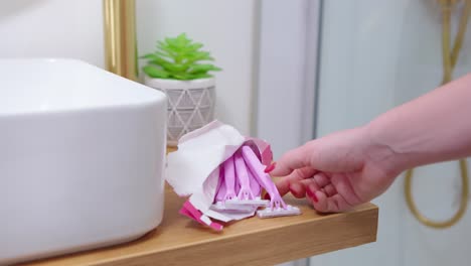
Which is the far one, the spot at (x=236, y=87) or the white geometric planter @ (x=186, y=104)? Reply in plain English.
Seen from the camera, of the spot at (x=236, y=87) and the white geometric planter @ (x=186, y=104) the further one is the spot at (x=236, y=87).

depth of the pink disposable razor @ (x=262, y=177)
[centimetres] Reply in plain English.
Relative to the camera, the pink disposable razor @ (x=262, y=177) sits at a depth of 94.6 cm.

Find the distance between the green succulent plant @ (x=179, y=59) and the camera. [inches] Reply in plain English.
The green succulent plant @ (x=179, y=59) lies at roughly 46.7 in from the camera.

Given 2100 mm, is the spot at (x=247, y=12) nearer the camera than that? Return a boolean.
True

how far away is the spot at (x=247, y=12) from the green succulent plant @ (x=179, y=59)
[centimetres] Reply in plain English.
The green succulent plant @ (x=179, y=59) and the spot at (x=247, y=12) sit about 21.3 cm from each other.

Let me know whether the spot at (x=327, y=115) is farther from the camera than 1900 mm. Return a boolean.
False

